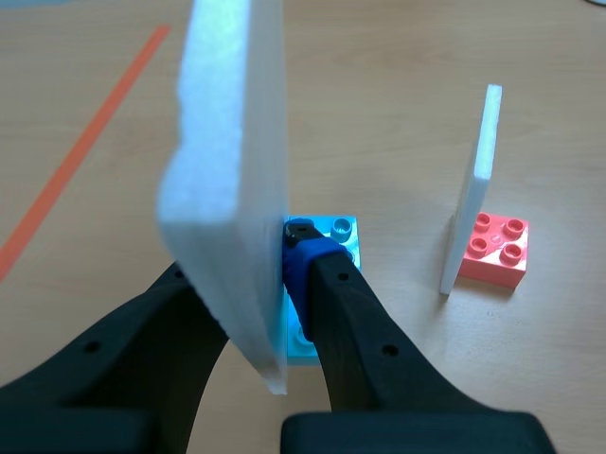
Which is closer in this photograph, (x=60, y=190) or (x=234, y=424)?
(x=234, y=424)

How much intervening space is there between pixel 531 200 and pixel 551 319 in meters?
0.079

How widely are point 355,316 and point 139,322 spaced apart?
0.143 ft

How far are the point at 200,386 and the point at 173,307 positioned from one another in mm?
31

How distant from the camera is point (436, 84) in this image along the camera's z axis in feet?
1.024

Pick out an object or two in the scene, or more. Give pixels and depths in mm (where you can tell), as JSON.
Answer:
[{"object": "pink-red brick", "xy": [492, 250], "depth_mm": 193}, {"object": "light blue brick", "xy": [331, 232]}]

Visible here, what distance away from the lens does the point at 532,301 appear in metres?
0.198

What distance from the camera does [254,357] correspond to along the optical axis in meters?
0.092

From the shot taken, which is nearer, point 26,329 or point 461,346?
point 461,346

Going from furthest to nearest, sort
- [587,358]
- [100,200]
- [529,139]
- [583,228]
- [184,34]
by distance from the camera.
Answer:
[184,34] > [100,200] > [529,139] > [583,228] > [587,358]

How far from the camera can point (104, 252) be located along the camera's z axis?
263 mm

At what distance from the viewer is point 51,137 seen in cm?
35.5

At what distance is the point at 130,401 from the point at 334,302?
1.77 inches

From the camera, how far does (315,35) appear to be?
38.8cm

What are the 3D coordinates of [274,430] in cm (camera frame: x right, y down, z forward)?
(-1.7, 10.1, 18.1)

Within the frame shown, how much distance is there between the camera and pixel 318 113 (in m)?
0.314

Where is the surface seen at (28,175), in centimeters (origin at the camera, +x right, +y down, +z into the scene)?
(-25.1, -4.5, 32.7)

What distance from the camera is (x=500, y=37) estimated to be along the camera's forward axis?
0.337m
